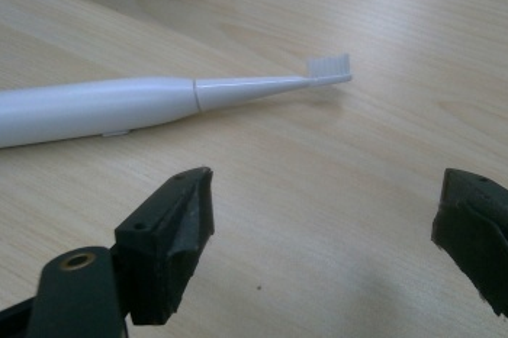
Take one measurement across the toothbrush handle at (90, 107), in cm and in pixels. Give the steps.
Physical span: about 2.5 cm
Edges: (88, 83), (94, 134)
Span in pixels = sqrt((94 - 88)^2 + (134 - 83)^2) = 51 px
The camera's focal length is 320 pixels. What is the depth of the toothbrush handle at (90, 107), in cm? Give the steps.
Distance from the camera = focal length * physical span / span in pixels = 320 * 2.5 / 51 = 15.7 cm
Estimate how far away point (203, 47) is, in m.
0.19
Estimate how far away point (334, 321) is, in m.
0.12
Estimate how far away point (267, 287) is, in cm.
12.5
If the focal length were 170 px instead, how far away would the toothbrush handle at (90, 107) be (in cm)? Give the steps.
Distance from the camera = focal length * physical span / span in pixels = 170 * 2.5 / 51 = 8.3 cm
